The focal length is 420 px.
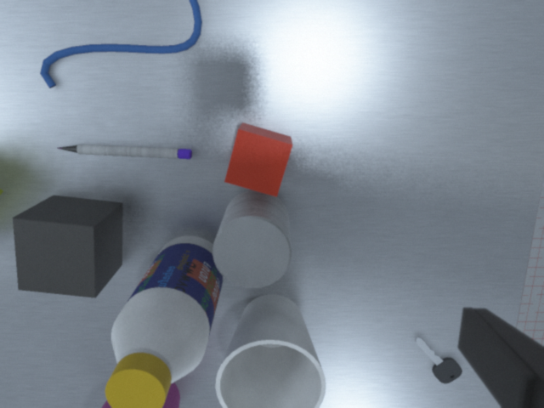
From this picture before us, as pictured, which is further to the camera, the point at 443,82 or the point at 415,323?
the point at 415,323

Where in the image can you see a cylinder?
(253, 240)

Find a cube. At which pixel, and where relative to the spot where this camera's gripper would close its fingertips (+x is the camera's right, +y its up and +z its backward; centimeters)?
(258,159), offset (0.2, 5.8, -18.1)

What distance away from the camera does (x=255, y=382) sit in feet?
1.066

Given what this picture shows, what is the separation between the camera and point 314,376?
30.2cm

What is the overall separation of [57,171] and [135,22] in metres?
0.126

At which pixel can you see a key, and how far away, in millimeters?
(441, 365), 365 millimeters

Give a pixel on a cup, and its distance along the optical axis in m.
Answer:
(271,364), 0.344 m

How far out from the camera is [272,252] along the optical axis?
10.58 inches

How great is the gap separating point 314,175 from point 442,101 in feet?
0.347

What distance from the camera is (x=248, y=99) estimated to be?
30.2 centimetres

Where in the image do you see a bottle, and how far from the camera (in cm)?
(164, 324), 23.2 cm

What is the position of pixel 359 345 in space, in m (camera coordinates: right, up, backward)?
(0.076, -0.123, -0.364)

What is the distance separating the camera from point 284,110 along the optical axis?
305 millimetres

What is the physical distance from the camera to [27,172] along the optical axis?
321mm

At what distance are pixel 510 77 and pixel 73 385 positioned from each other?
1.440 ft

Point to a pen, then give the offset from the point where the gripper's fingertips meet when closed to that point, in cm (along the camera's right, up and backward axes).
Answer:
(129, 151), offset (-9.4, 6.6, -21.1)

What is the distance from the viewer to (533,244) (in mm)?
1340

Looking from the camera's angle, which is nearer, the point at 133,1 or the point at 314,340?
the point at 133,1

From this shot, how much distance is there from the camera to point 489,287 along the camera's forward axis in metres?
0.346

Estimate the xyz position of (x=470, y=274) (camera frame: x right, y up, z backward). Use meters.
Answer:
(0.162, -0.058, -0.342)

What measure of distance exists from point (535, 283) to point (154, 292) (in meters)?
1.485

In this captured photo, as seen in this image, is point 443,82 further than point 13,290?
No
